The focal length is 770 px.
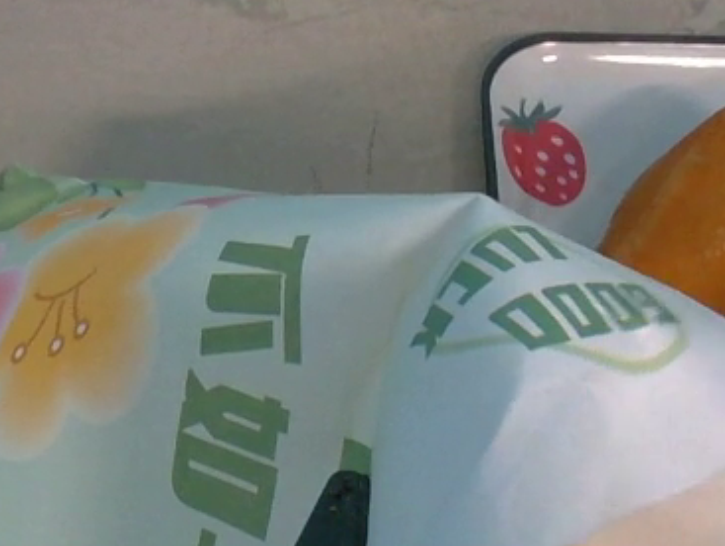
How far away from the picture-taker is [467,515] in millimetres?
75

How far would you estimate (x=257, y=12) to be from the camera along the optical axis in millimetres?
438

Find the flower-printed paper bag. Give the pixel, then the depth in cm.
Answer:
(131, 402), 14.5 cm

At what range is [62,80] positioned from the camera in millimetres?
417

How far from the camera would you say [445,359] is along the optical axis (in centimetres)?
9.2

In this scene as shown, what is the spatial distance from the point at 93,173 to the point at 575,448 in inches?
13.91

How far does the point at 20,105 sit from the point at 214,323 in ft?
1.065

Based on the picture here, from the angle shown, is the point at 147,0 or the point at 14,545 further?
the point at 147,0

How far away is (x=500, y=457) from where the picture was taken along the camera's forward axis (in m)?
0.079

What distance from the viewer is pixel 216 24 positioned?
43.4 centimetres

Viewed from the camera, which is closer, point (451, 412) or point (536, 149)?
point (451, 412)

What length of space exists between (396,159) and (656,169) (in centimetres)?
12.6

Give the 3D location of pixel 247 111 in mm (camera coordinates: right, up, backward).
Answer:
(-61, 85, -407)

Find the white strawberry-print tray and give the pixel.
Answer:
(621, 105)

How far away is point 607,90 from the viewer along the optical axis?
1.329ft

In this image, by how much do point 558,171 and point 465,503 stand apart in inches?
12.97

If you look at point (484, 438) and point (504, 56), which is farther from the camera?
point (504, 56)

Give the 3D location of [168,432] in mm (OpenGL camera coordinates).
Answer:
(-35, -28, -140)

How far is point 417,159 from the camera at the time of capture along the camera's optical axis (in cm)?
39.3
